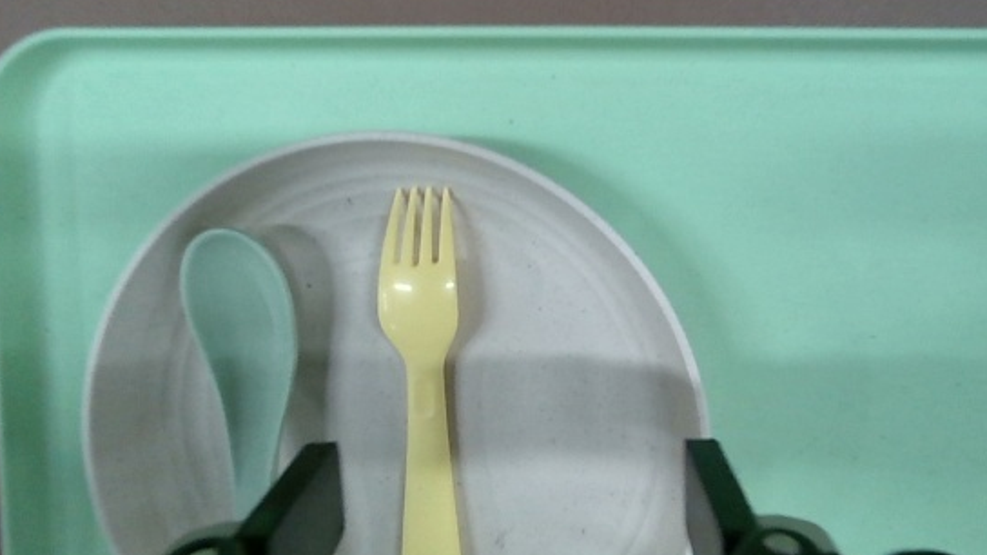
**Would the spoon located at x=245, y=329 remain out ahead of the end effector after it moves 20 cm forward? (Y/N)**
N

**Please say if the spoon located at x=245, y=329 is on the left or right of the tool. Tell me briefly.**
Left, judging by the image.

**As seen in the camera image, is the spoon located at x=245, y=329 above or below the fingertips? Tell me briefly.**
In the camera image, the spoon located at x=245, y=329 is above the fingertips.

